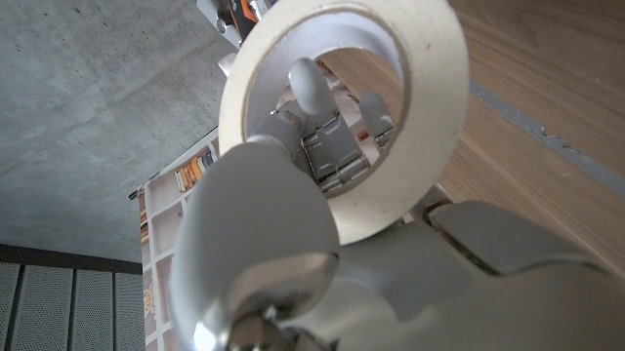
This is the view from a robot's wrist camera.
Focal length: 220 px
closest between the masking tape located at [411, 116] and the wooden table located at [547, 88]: masking tape
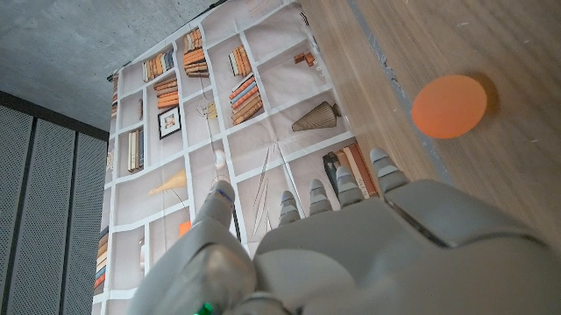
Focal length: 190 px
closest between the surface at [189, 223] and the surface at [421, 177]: surface at [421, 177]
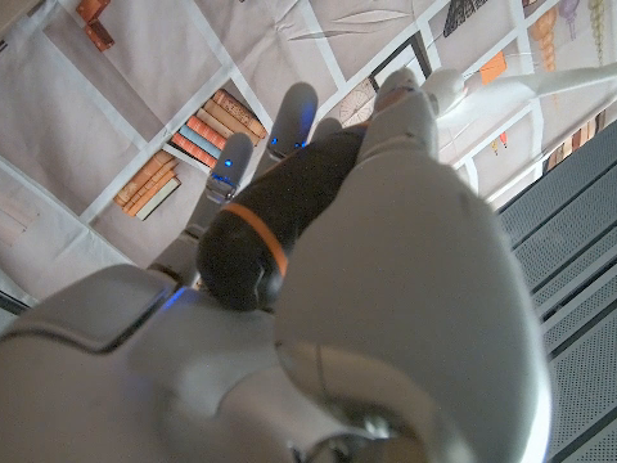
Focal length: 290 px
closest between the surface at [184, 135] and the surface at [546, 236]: surface at [184, 135]
